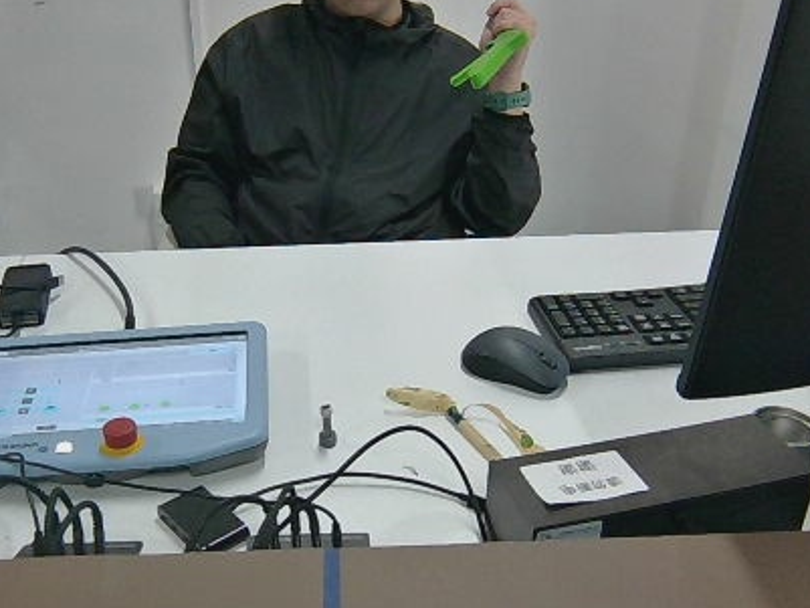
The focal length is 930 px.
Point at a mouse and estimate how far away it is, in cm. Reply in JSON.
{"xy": [510, 354], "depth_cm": 91.5}
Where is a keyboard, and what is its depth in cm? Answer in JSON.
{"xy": [639, 326], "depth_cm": 97.4}
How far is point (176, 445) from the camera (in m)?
0.796
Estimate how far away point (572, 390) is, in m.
0.906
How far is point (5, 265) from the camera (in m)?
1.181
